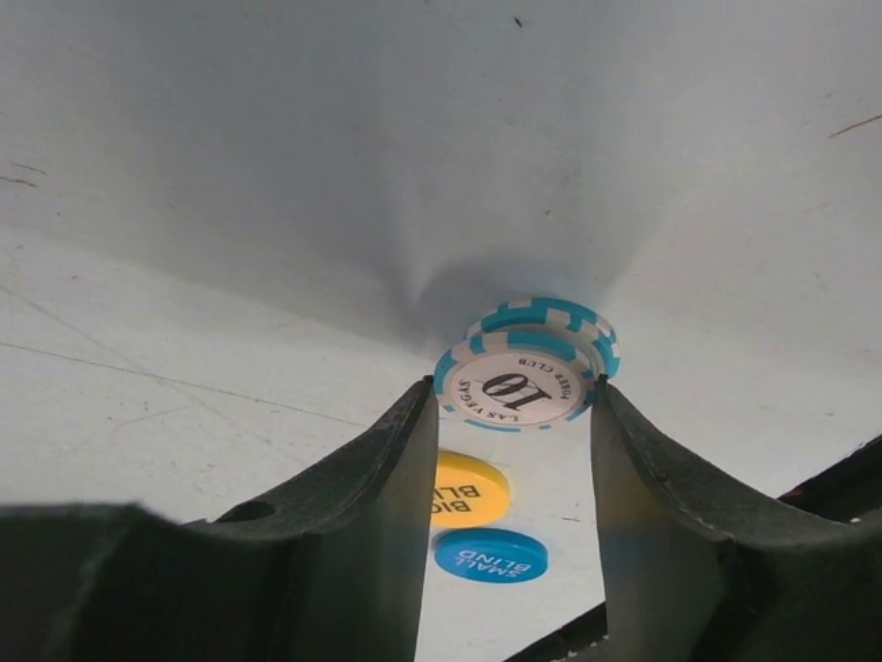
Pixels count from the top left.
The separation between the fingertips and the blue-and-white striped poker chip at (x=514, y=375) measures 1 cm.
